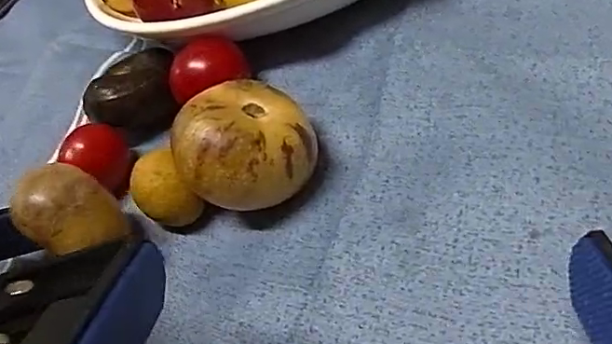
Compared with the spot now at the image centre, does the yellow fruit seen at x=157, y=186 slip out of the picture earlier or later when the camera turns right?
A: earlier B: later
A
Which direction, right or left, would you tug the yellow fruit seen at x=157, y=186 to get it nearer the middle of the image?
A: left B: right
B
